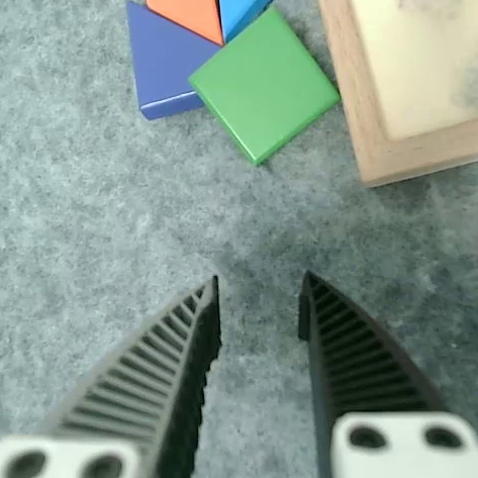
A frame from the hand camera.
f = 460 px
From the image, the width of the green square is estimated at 0.034 meters.
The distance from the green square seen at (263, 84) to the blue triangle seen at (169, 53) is 0.041 meters.
